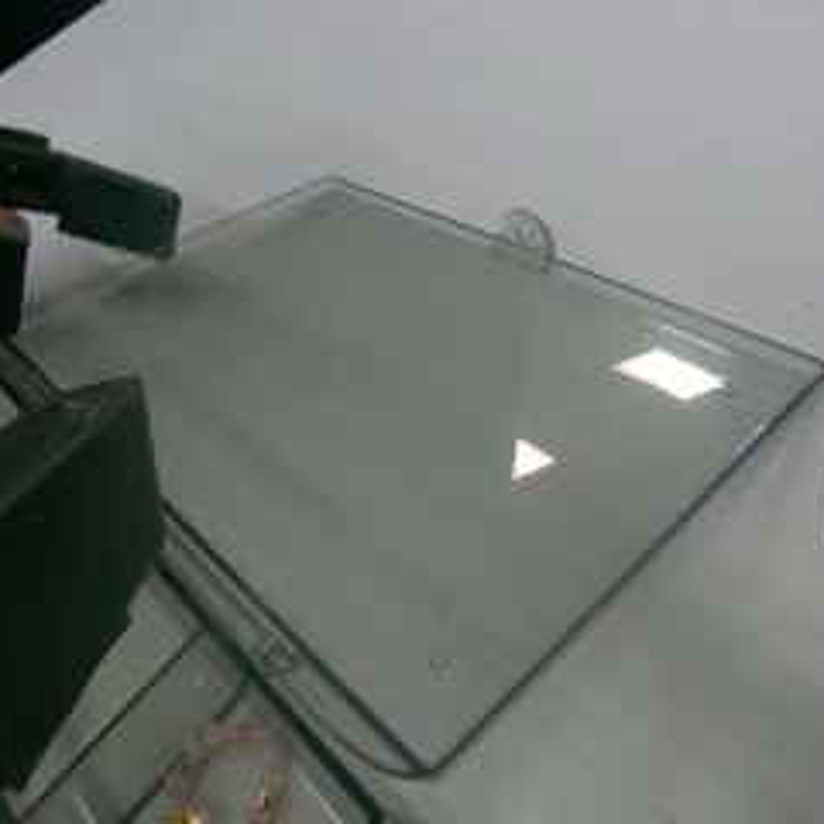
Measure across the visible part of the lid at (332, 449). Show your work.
Physical size ≈ 13.9 cm
Edge pixels: (197, 589), (544, 232)
Size in pixels = sqrt((544 - 197)^2 + (589 - 232)^2) = 498 px
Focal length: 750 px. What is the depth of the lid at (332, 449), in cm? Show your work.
Depth = focal length * physical size / size in pixels = 750 * 13.9 / 498 = 20.9 cm
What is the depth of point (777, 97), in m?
0.23
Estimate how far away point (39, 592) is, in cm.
6.6
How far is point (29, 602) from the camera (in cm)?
6.5
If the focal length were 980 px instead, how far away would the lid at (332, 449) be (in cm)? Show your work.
Depth = focal length * physical size / size in pixels = 980 * 13.9 / 498 = 27.4 cm
